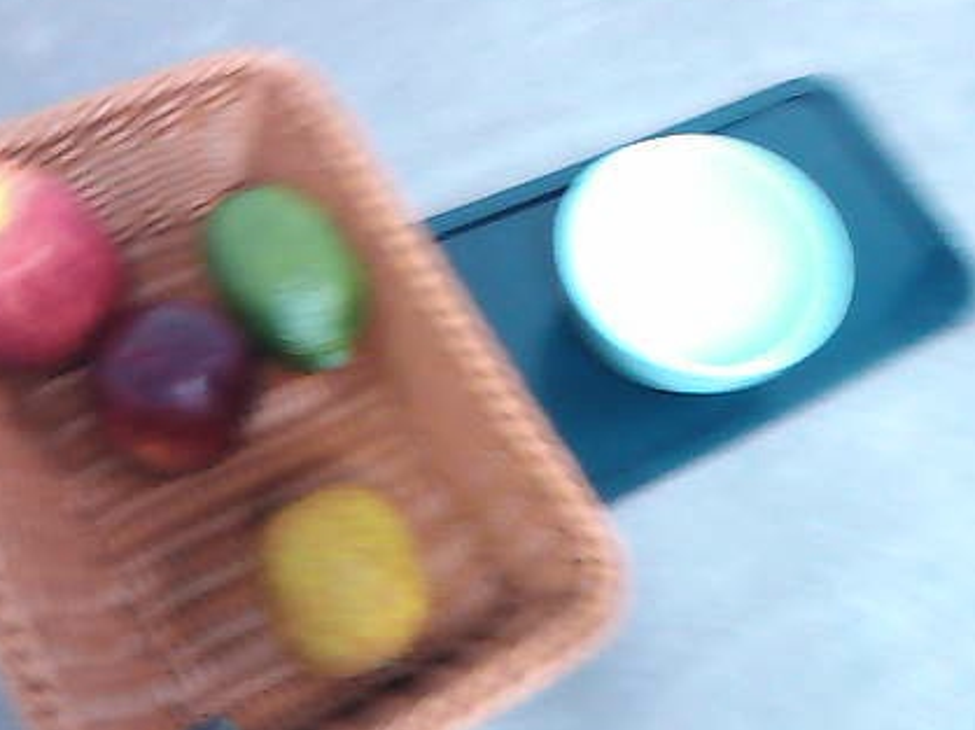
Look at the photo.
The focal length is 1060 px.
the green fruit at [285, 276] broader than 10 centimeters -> No
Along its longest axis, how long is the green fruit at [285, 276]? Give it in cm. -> 7.8 centimeters
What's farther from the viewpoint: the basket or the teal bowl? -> The teal bowl
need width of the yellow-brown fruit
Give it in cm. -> 5.5 centimeters
